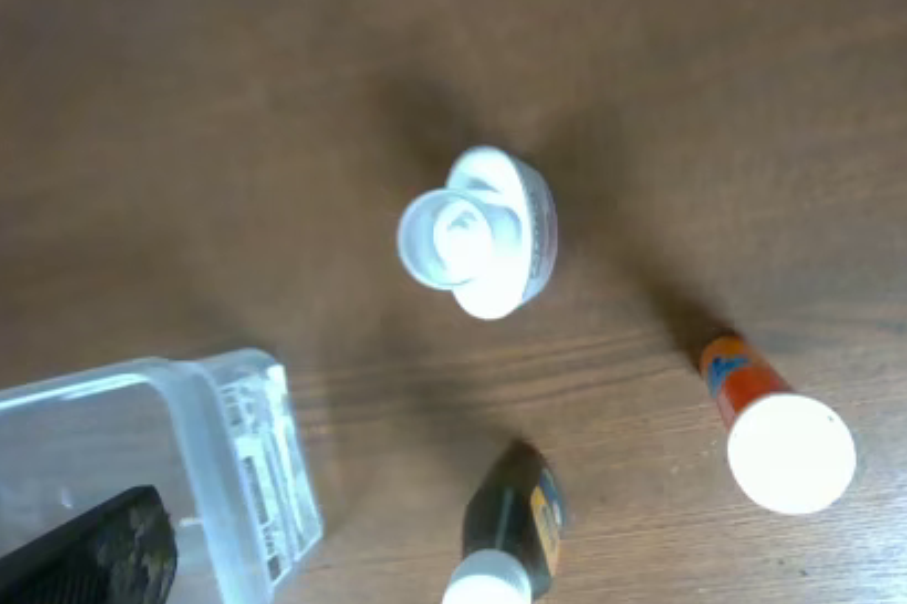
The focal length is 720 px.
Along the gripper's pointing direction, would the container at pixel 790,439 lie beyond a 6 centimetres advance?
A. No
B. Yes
B.
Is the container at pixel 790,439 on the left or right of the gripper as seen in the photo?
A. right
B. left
A.
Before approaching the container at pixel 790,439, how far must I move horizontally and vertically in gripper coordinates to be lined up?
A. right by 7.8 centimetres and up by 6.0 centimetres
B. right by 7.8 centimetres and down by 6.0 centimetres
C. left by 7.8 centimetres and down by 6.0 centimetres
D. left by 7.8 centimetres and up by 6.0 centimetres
B.
